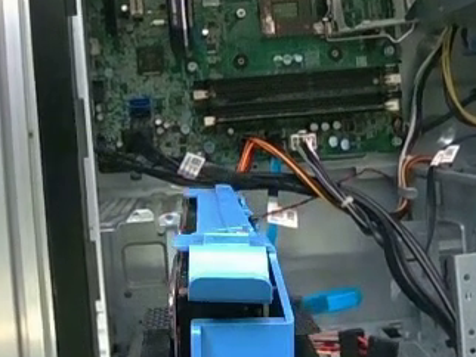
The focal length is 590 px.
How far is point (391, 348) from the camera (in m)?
0.308
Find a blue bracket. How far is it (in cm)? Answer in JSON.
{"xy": [240, 356], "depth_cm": 11.8}
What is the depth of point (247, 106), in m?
0.455
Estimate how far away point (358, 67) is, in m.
0.456
